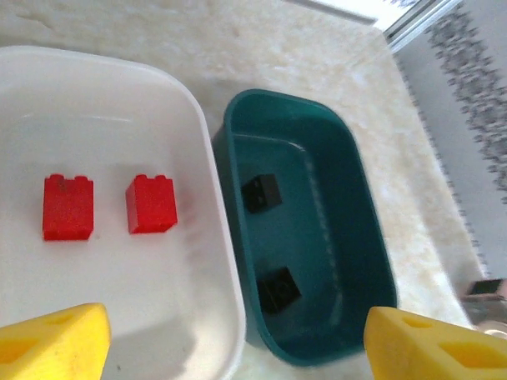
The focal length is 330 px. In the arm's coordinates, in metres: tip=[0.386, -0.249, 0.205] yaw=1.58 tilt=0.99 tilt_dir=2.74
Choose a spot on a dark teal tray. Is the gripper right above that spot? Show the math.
Dark teal tray: pixel (322, 233)
Spot straight below the gripper: (106, 336)
Gap right in the image ≈ 0.215 m
Gap up in the image ≈ 0.114 m
Image right, in the arm's axes = (cos(yaw), sin(yaw)) = (cos(1.58), sin(1.58)) = (-0.009, 1.000)
Image up, in the arm's axes = (-sin(yaw), cos(yaw)) = (-1.000, -0.009)
Move = gap right × image right + gap up × image up = 0.215 × (-0.009, 1.000) + 0.114 × (-1.000, -0.009) = (-0.116, 0.214) m
Target = tip + move = (0.386, -0.249) + (-0.116, 0.214) = (0.270, -0.035) m
Distance to move = √((-0.116)² + 0.214²) = 0.243 m
Lined up (within 0.02 m)? 0.243 ≥ 0.02, so no
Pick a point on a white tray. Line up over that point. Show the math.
White tray: pixel (107, 120)
Spot straight below the gripper: (106, 336)
Gap right in the image ≈ -0.029 m
Gap up in the image ≈ 0.176 m
Image right, in the arm's axes = (cos(yaw), sin(yaw)) = (cos(1.58), sin(1.58)) = (-0.009, 1.000)
Image up, in the arm's axes = (-sin(yaw), cos(yaw)) = (-1.000, -0.009)
Move = gap right × image right + gap up × image up = -0.029 × (-0.009, 1.000) + 0.176 × (-1.000, -0.009) = (-0.176, -0.031) m
Target = tip + move = (0.386, -0.249) + (-0.176, -0.031) = (0.210, -0.280) m
Distance to move = √((-0.176)² + (-0.031)²) = 0.179 m
Lined up to begin with (within 0.02 m)? 0.179 ≥ 0.02, so no
